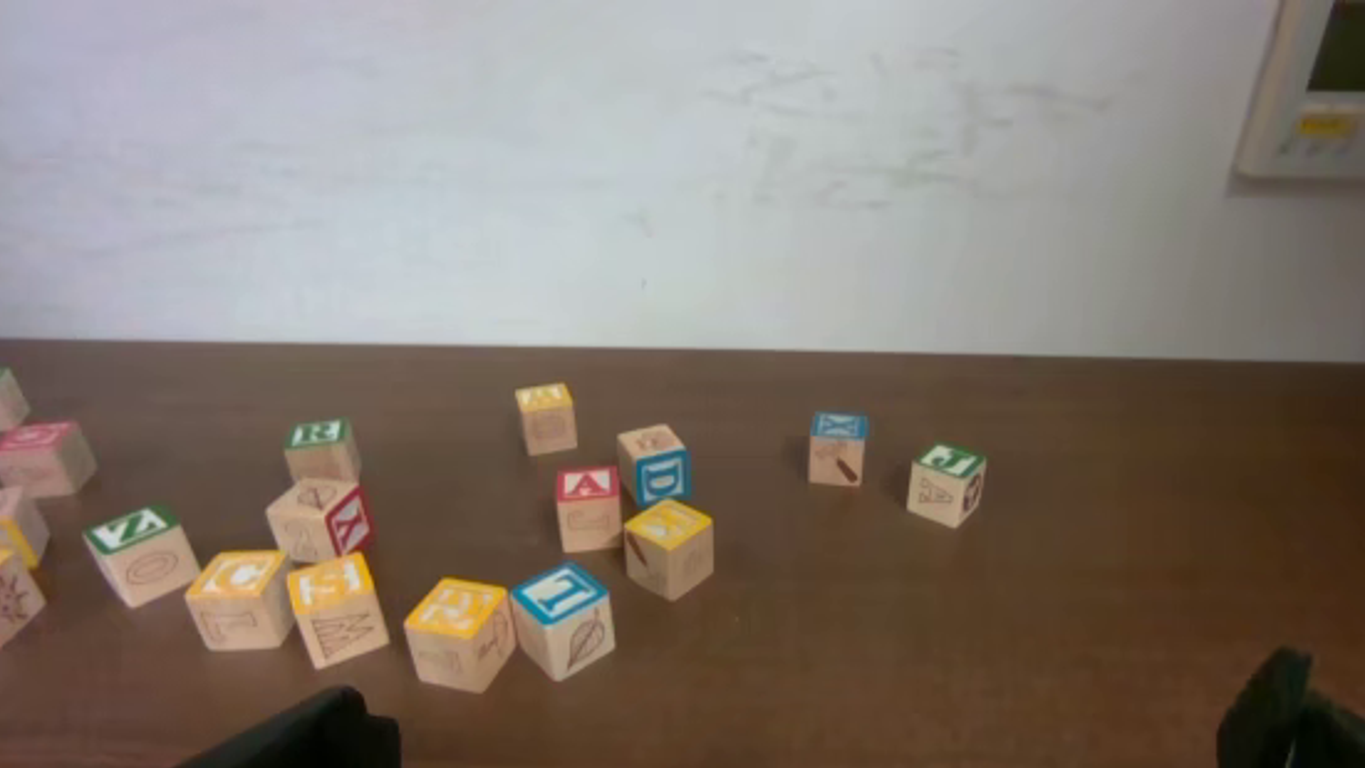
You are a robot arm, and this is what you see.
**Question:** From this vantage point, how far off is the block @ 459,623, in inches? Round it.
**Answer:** Maybe 12in.

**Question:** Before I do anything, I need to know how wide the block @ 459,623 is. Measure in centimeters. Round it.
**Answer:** Just about 4cm.

